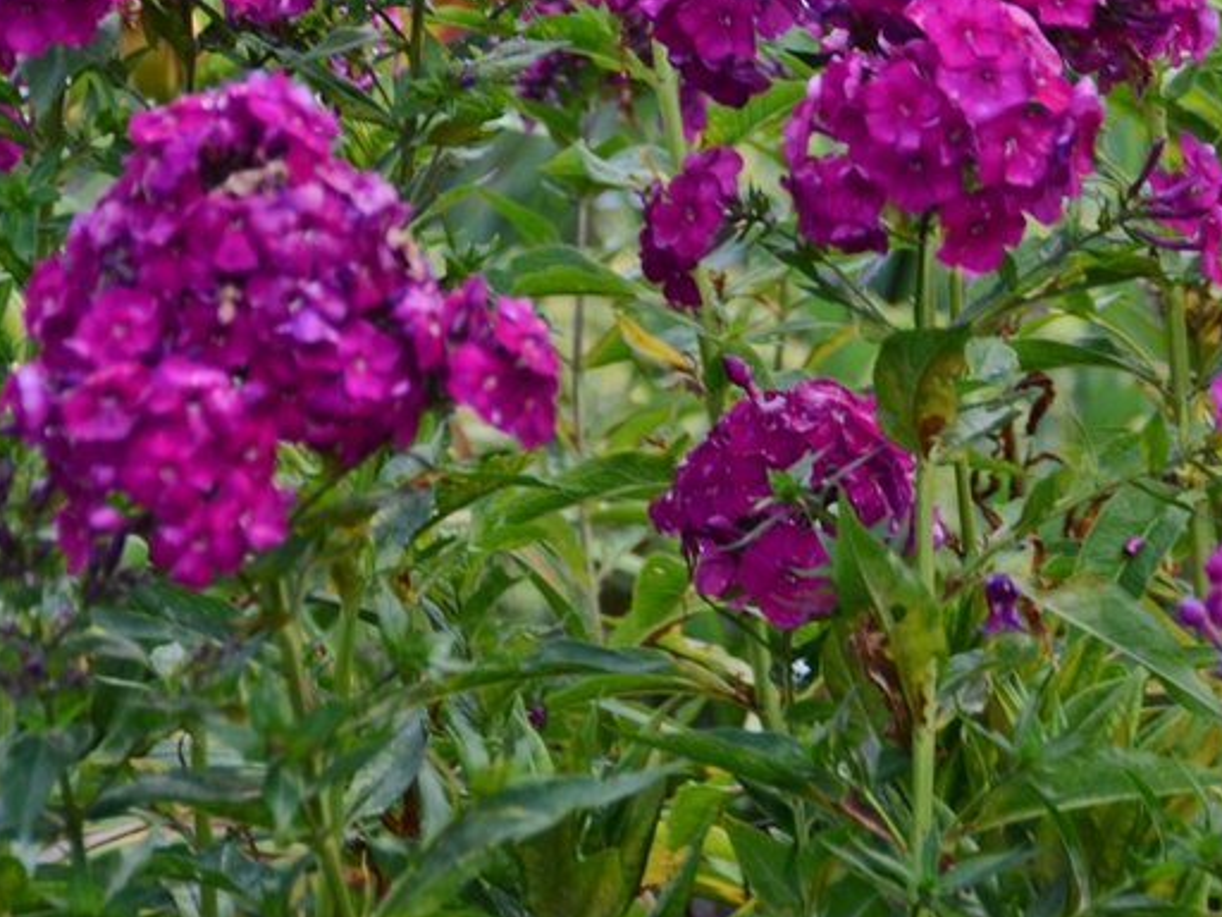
1. Find the true width of the magenta flower head at [244, 333]. Give it in m. No need to be exact.
Roughly 0.1m.
2. How far does the green leaf at [504, 829] lie from the point of view of this shot in m? No need to be exact.
Looks like 1.3m.
3. Report the depth value at the magenta flower head at [244, 333]. Give it in m. No need to be exact.
About 1.2m.
